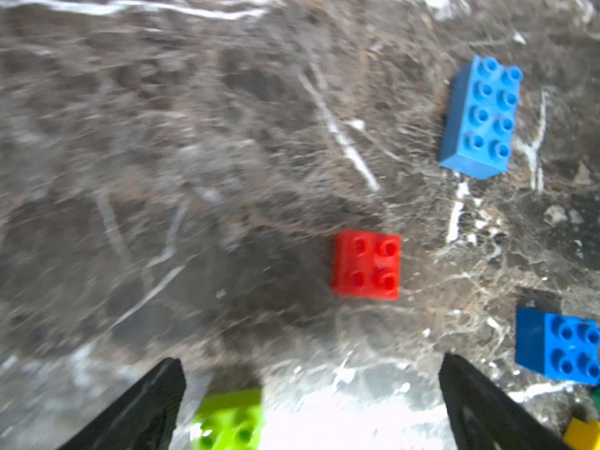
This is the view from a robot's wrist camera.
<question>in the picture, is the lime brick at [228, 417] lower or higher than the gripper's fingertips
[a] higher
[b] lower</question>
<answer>b</answer>
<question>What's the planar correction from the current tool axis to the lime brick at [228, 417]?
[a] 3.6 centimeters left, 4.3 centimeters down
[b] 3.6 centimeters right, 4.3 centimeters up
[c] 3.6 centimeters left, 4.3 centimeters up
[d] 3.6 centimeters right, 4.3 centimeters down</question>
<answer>a</answer>
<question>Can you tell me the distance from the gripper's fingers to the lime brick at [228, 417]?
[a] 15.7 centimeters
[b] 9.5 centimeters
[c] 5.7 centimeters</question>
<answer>c</answer>
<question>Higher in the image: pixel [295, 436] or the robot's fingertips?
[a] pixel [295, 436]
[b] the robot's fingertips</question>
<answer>b</answer>
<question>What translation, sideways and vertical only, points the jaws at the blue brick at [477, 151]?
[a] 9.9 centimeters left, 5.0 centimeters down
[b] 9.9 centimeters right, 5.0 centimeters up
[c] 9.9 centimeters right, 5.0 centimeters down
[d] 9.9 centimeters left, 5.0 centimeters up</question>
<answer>b</answer>
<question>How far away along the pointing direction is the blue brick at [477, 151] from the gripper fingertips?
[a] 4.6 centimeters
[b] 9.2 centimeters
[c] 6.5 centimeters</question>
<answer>b</answer>
